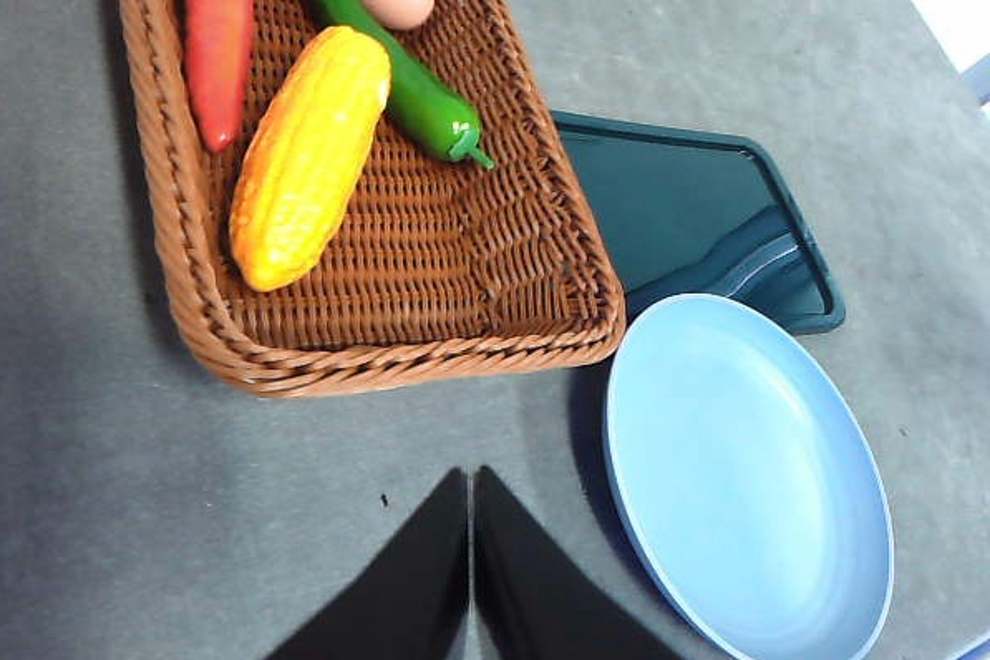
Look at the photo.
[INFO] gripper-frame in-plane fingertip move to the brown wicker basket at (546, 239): 0.035 metres right; 0.026 metres down
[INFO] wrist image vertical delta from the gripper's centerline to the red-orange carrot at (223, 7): 0.078 metres up
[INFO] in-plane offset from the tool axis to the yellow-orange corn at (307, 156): 0.068 metres left; 0.021 metres up
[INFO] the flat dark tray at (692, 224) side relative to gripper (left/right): right
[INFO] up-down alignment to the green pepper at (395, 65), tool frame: 0.051 metres up
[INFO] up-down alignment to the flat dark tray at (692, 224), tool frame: 0.056 metres down
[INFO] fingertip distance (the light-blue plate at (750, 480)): 0.349 metres
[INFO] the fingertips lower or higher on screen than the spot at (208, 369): lower
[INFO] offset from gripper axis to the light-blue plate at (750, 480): 0.156 metres right; 0.171 metres down
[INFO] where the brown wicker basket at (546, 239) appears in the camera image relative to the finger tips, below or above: above
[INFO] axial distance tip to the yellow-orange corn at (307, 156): 0.203 metres
